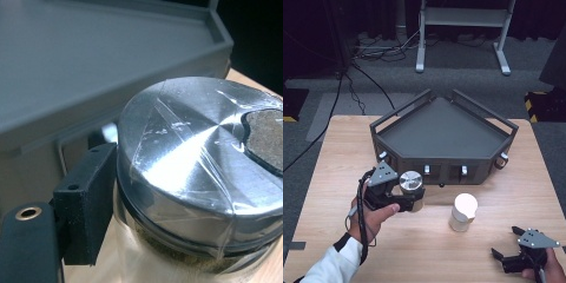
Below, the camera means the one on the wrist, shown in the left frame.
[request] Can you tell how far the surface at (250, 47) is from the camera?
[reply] Around 39 inches.
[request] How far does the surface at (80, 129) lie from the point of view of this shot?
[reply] Around 8 inches.
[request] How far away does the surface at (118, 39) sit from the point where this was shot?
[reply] Around 12 inches.
